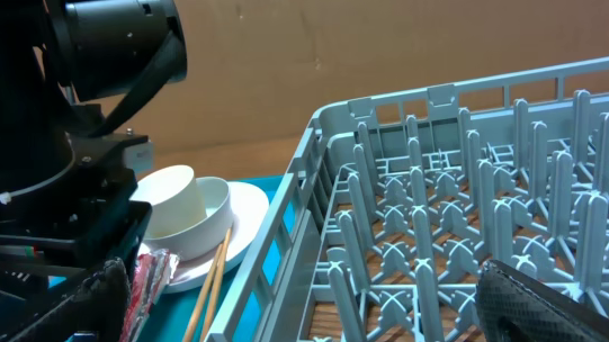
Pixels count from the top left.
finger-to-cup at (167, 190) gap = 32 centimeters
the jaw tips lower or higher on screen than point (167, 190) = lower
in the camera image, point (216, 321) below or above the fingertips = below
